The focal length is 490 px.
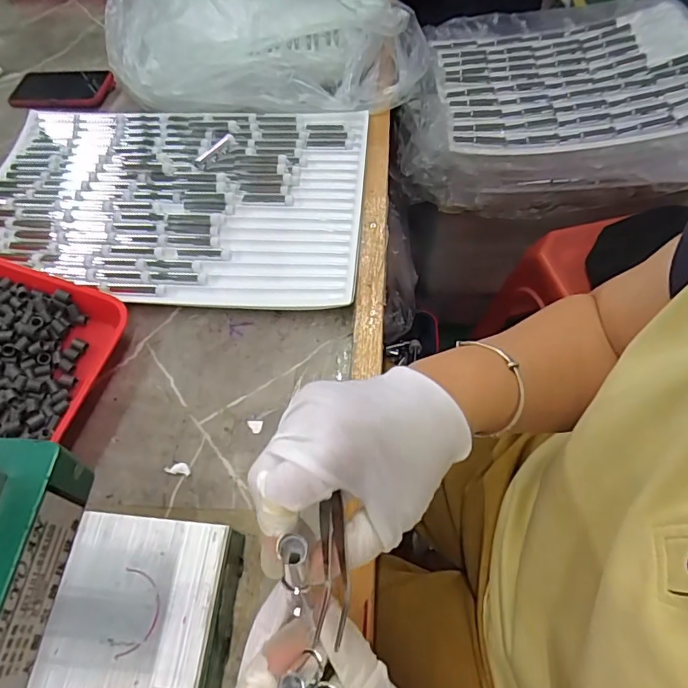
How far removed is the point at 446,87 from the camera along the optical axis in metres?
0.819

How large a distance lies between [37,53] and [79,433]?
30.85 inches

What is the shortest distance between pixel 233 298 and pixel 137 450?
0.171 meters

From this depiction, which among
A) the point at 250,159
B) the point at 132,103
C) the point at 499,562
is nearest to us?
the point at 499,562

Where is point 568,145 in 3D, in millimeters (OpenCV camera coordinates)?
(345, -307, 749)

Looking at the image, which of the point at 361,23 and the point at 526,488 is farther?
the point at 361,23

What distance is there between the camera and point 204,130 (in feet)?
2.087

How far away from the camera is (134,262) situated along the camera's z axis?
529mm

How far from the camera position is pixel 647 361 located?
10.07 inches

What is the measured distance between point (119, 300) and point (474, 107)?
636 mm

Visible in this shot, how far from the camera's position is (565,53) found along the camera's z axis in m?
0.848

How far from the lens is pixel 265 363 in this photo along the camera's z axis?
488mm

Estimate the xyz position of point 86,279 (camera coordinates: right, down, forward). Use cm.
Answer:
(-28.4, -7.1, 52.0)

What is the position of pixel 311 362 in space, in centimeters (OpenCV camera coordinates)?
(-3.4, 1.7, 48.7)

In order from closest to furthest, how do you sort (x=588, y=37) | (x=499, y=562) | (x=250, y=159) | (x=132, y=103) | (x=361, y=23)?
(x=499, y=562) < (x=250, y=159) < (x=361, y=23) < (x=132, y=103) < (x=588, y=37)

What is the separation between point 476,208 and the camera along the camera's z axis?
2.785 feet

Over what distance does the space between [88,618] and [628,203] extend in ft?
3.140

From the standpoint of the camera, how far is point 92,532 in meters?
0.366

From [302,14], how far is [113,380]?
556 millimetres

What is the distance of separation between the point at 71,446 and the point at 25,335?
0.401ft

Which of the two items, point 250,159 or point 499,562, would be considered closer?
point 499,562

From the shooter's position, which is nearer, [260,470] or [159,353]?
[260,470]

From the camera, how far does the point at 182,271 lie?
0.521 m
